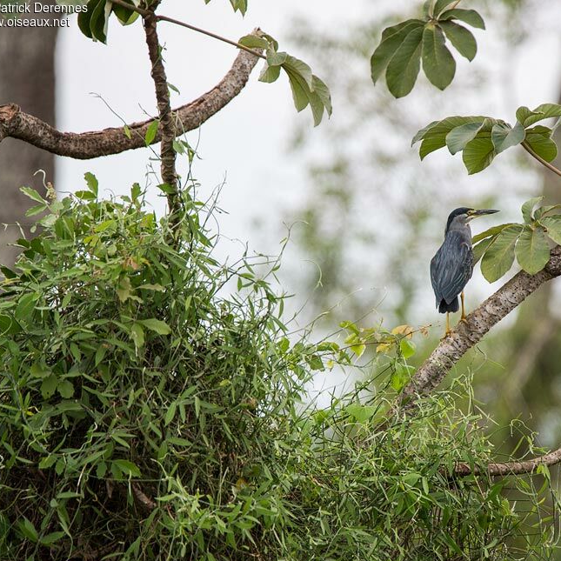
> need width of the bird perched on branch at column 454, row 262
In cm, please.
Probably around 13.1 cm.
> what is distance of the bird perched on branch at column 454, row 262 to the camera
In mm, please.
About 4495 mm.
